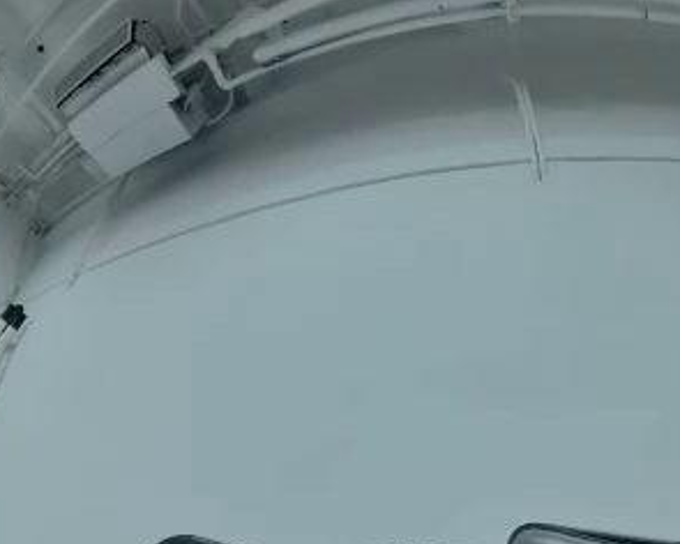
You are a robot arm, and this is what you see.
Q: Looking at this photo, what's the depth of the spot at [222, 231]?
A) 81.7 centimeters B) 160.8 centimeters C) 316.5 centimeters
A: B
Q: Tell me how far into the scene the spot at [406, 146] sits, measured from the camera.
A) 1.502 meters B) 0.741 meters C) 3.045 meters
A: A
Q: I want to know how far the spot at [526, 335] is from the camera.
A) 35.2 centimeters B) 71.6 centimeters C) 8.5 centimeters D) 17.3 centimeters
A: B
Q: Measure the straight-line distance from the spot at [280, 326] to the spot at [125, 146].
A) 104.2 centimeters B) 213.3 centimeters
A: B
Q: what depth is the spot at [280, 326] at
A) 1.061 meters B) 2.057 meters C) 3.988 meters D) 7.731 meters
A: A
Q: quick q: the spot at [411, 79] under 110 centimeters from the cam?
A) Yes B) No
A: B
